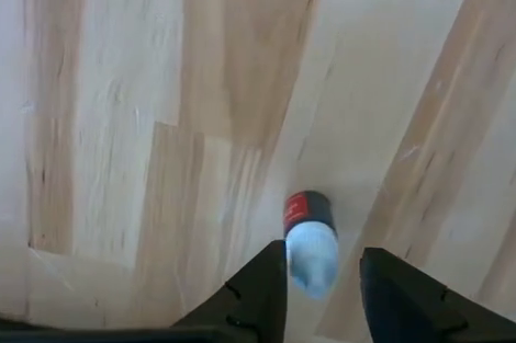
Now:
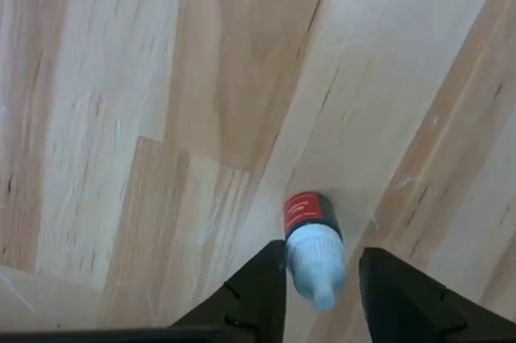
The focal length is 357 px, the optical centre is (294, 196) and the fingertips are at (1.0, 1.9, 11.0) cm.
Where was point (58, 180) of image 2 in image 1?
[86, 166]
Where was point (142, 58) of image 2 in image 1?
[154, 46]
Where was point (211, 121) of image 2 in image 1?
[221, 102]
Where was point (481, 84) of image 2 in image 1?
[482, 47]
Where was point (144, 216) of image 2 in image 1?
[166, 197]
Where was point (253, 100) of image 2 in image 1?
[259, 79]
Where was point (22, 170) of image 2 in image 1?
[54, 160]
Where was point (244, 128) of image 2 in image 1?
[253, 107]
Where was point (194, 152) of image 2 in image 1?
[208, 134]
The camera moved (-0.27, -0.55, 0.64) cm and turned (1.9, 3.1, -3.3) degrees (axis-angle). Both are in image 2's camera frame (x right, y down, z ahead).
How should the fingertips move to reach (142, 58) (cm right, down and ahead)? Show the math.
Match in image 1: (154, 46)
Lens distortion: small
Without the rotation = (154, 46) rotated by (-1.9, -3.1, 3.3) degrees = (142, 48)
Parallax in y = 48 − 58 = -10 px
Pixels from centre = 48 − 196 = -148 px
Depth = (focal length × move down − pixels from centre × move ahead) ÷ parallax = (357 × (-0.55) − (-148) × 0.64) ÷ (-10) = (-196.35 − (-94.72)) ÷ (-10) = -101.63 ÷ (-10) = 10.2 cm
Right of the camera = (x − centre x) × depth ÷ focal length = (142 − 294) × 10.2 ÷ 357 = -4.3 cm
Down from the camera = (y − centre y) × depth ÷ focal length = (58 − 196) × 10.2 ÷ 357 = -3.9 cm
From the fingertips = (right, down, depth) − fingertips = (-4.3, -3.9, 10.2) − (1.0, 1.9, 11.0) = (-5.3, -5.8, -0.8) cm
Between the fingers? no
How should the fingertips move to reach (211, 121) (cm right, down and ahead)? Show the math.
Match in image 1: (221, 102)
Lens distortion: small
Without the rotation = (221, 102) rotated by (-1.9, -3.1, 3.3) degrees = (207, 109)
Parallax in y = 109 − 121 = -12 px
Pixels from centre = 109 − 196 = -87 px
Depth = (focal length × move down − pixels from centre × move ahead) ÷ parallax = (357 × (-0.55) − (-87) × 0.64) ÷ (-12) = (-196.35 − (-55.68)) ÷ (-12) = -140.67 ÷ (-12) = 11.7 cm
Right of the camera = (x − centre x) × depth ÷ focal length = (211 − 294) × 11.7 ÷ 357 = -2.7 cm
Down from the camera = (y − centre y) × depth ÷ focal length = (121 − 196) × 11.7 ÷ 357 = -2.5 cm
From the fingertips = (right, down, depth) − fingertips = (-2.7, -2.5, 11.7) − (1.0, 1.9, 11.0) = (-3.7, -4.4, 0.7) cm
Between the fingers? no
